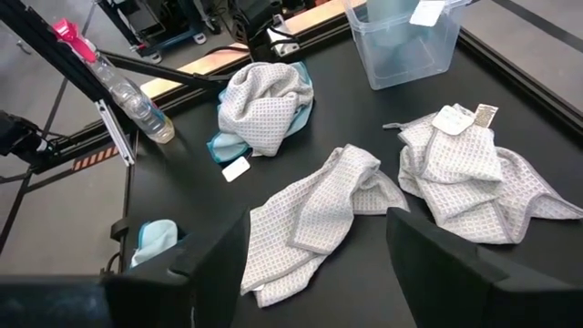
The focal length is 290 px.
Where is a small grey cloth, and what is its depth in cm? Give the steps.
Pixel: (302, 221)
Endpoints: (283, 190), (329, 254)
Apparent span = sqrt((329 - 283)**2 + (254 - 190)**2) = 79 px
Actual span ~ 11.3 cm
Depth = focal length * actual span / apparent span = 290 * 11.3 / 79 = 41.5 cm
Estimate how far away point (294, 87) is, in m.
0.56
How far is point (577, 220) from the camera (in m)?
0.35
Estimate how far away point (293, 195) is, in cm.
43.7
